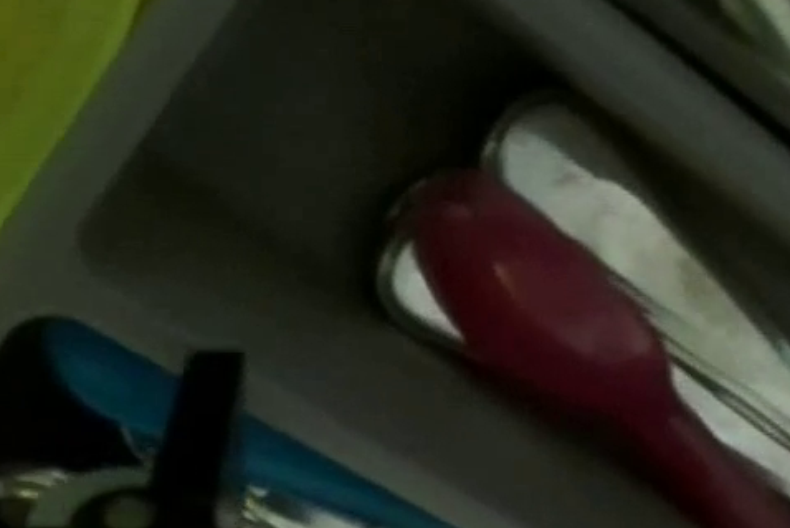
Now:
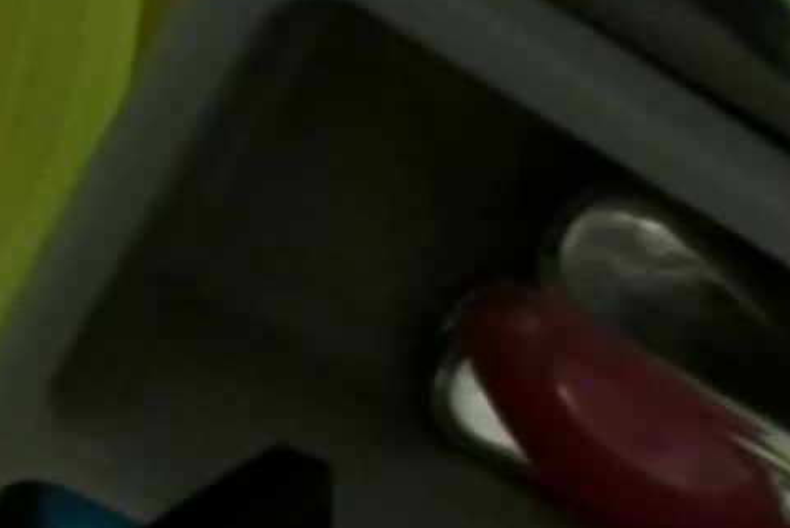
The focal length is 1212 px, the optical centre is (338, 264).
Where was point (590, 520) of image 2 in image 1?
[506, 388]
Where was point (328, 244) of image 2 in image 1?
[295, 135]
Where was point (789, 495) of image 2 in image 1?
[674, 372]
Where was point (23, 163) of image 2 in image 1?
[27, 43]
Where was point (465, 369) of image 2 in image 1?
[407, 252]
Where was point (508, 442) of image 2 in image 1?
[441, 318]
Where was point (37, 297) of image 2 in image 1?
[74, 151]
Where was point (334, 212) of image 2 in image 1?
[303, 107]
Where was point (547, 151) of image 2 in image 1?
[491, 65]
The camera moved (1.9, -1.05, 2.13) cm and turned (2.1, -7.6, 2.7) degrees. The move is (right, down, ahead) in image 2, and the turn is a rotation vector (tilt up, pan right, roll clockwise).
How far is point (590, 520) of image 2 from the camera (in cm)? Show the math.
Match in image 1: (506, 388)
Lens distortion: small
With the camera's turn undone = (506, 388) rotated by (-2.1, 7.6, -2.7) degrees = (682, 425)
Shift in y = 425 − 520 = -95 px
Pixels from centre = 425 − 264 = 161 px
Depth = (focal length × move down − pixels from centre × move ahead) ÷ shift = (1212 × (-1.05) − 161 × 2.13) ÷ (-95) = (-1272.6 − 342.93) ÷ (-95) = -1615.53 ÷ (-95) = 17.0 cm
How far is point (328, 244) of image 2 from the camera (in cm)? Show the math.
Match in image 1: (295, 135)
Lens distortion: small
With the camera's turn undone = (295, 135) rotated by (-2.1, 7.6, -2.7) degrees = (451, 178)
Shift in x = 451 − 328 = 123 px
Pixels from centre = 451 − 338 = 113 px
Depth = (focal length × move right − pixels from centre × move ahead) ÷ shift = (1212 × 1.9 − 113 × 2.13) ÷ 123 = (2302.8 − 240.69) ÷ 123 = 2062.11 ÷ 123 = 16.8 cm
